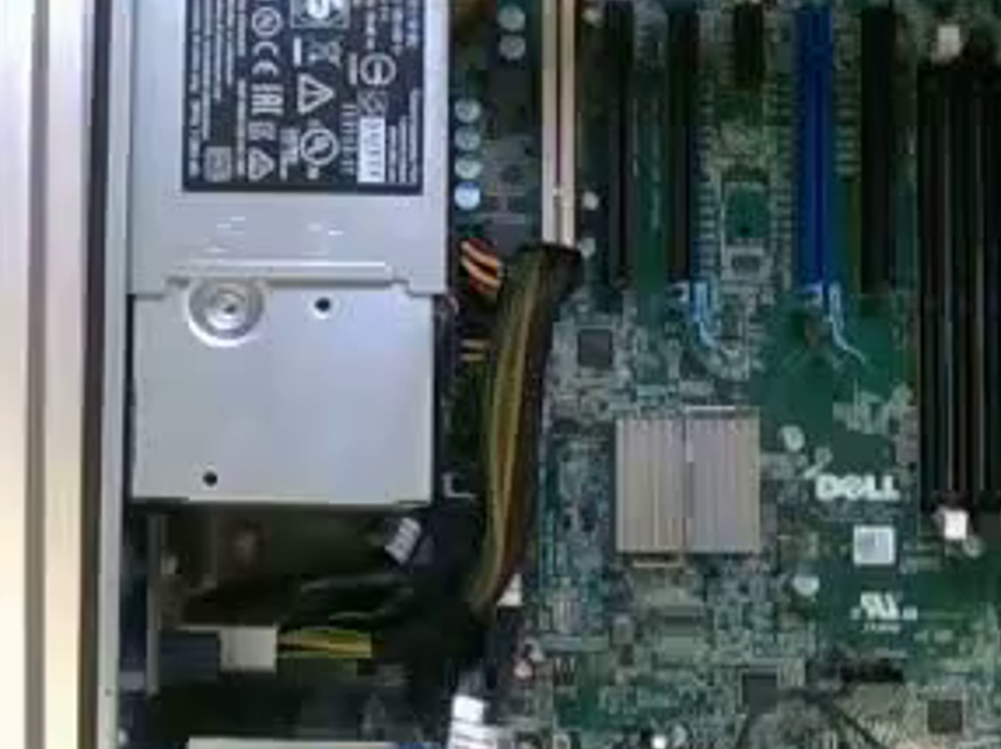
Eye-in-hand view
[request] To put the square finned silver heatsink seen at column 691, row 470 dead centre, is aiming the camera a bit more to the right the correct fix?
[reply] yes
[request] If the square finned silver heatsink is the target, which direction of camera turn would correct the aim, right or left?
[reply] right
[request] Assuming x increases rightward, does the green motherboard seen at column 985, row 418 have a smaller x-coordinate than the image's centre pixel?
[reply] no
